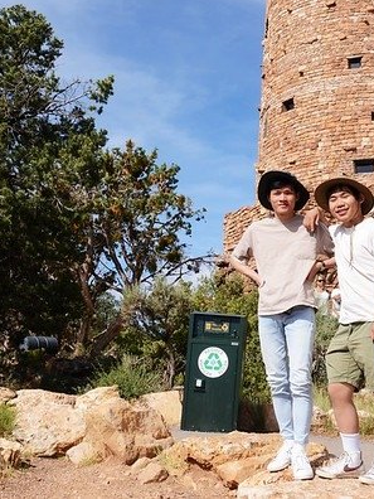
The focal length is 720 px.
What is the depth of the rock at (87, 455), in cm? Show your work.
Edges: (66, 457), (103, 448)
True size ≈ 33.7 cm
Size in pixels = √((103 - 66)² + (457 - 448)²) = 38 px
Depth = focal length × true size / size in pixels = 720 × 33.7 / 38 = 638.5 cm
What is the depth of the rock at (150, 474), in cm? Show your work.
Edges: (136, 476), (168, 471)
True size ≈ 25.2 cm
Size in pixels = √((168 - 136)² + (476 - 471)²) = 32 px
Depth = focal length × true size / size in pixels = 720 × 25.2 / 32 = 567.0 cm
